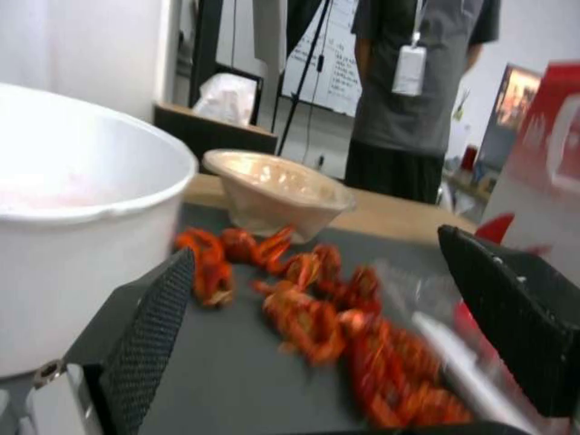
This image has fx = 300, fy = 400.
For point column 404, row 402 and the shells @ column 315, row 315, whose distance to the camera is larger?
the shells @ column 315, row 315
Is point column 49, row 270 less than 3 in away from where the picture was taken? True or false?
false
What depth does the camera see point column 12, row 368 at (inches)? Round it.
~7 in
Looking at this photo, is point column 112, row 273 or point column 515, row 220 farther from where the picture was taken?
point column 515, row 220
